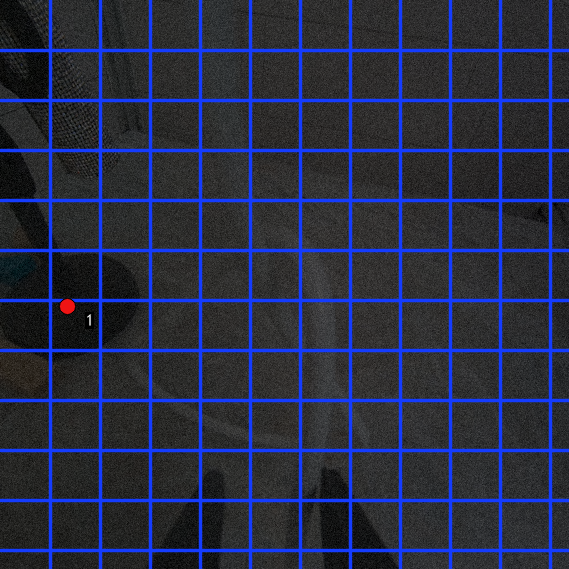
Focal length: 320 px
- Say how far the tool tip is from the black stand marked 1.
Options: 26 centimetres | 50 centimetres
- 26 centimetres
